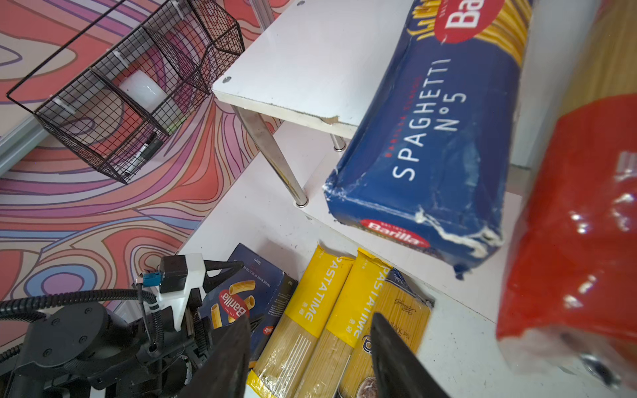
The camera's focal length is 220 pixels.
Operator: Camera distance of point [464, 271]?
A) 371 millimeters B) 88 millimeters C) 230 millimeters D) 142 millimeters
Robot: B
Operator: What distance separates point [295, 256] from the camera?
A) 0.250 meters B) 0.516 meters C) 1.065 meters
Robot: B
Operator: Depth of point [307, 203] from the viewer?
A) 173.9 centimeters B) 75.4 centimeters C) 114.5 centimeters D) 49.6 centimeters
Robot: D
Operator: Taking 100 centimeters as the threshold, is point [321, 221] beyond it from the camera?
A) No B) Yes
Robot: A
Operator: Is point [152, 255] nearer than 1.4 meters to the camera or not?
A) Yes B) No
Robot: A
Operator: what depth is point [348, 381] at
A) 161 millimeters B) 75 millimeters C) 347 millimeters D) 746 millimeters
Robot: C
